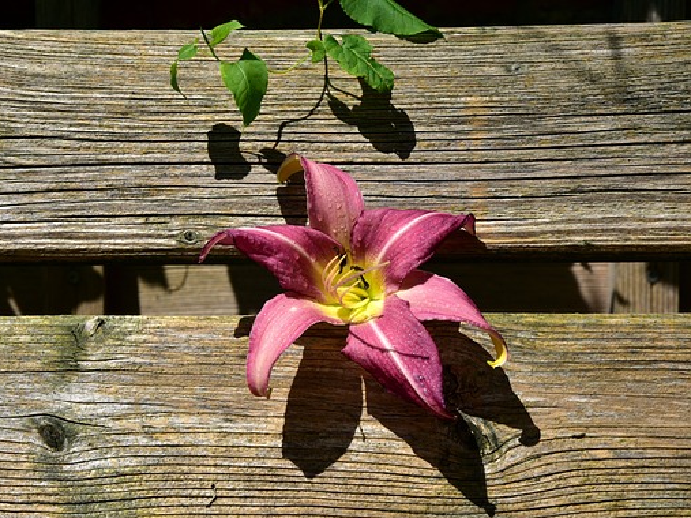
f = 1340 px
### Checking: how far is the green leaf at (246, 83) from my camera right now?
56.2 cm

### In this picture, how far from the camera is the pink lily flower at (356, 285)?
56.0 cm

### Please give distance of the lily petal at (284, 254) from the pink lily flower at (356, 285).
3.5 cm

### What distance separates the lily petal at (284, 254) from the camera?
54.7 cm

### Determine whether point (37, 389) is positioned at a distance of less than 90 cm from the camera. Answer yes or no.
Yes

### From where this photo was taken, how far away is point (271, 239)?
54.5 cm

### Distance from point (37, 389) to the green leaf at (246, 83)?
15.6 cm

